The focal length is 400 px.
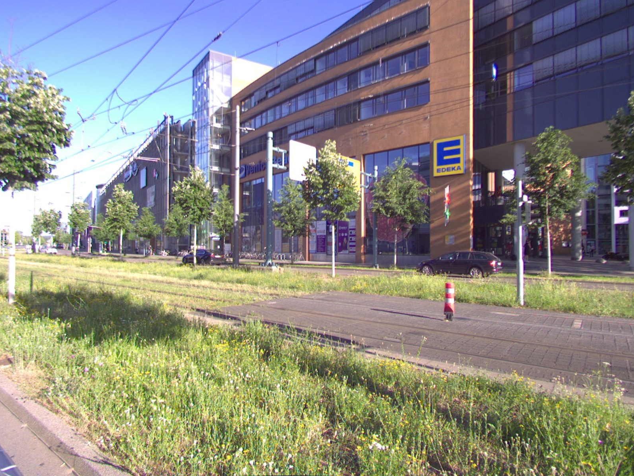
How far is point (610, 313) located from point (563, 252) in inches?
2317

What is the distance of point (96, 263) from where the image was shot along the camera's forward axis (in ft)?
107

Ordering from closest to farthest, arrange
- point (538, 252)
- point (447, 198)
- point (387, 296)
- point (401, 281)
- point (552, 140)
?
point (387, 296) < point (401, 281) < point (552, 140) < point (447, 198) < point (538, 252)

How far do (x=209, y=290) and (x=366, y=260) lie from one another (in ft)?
87.7

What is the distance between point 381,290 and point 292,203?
20.9 meters

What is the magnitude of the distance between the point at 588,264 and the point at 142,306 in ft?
114

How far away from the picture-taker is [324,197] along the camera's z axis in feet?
56.8

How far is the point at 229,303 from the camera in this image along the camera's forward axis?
36.8 ft

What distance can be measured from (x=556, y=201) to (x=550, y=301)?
48.0ft

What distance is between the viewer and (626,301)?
11.2 metres

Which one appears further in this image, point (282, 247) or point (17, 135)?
point (282, 247)

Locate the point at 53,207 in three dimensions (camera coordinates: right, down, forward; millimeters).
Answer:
(-28263, -3171, 40599)

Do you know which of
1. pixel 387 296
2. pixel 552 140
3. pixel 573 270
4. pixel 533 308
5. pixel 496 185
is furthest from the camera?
pixel 496 185

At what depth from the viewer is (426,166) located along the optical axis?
38795mm

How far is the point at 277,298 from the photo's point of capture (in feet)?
41.8

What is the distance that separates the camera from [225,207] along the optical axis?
41.7 metres

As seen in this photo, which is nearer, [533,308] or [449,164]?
[533,308]

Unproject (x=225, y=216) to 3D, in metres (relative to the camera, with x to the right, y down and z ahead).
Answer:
(-9.80, -2.25, 41.73)

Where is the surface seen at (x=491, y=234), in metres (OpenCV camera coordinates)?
(18.61, -0.38, 43.85)

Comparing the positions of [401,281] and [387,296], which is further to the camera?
[401,281]

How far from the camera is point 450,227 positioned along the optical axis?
33.4m

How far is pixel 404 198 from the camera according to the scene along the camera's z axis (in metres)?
28.5

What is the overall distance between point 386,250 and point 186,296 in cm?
3048
